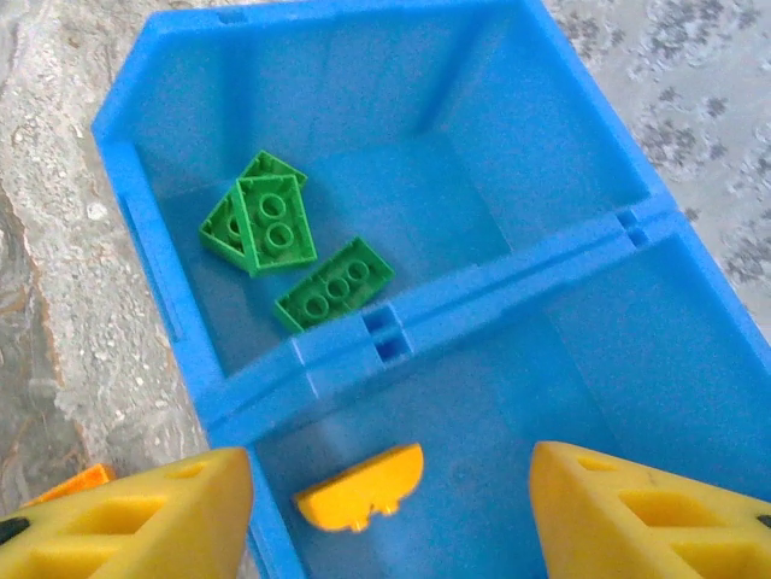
Prompt: Are my fingertips within 200 millimeters of the blue bin at pixel (362,351)? True or false?
Response: true

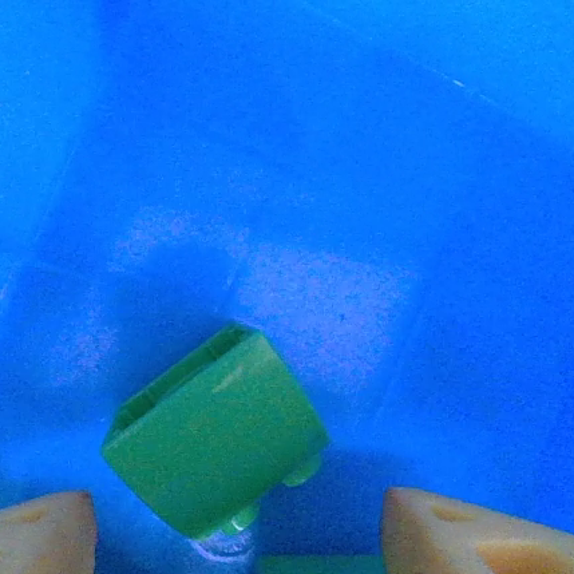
Prompt: Are my fingertips within 30 millimeters of the tilted green brick? True or false?
Response: true

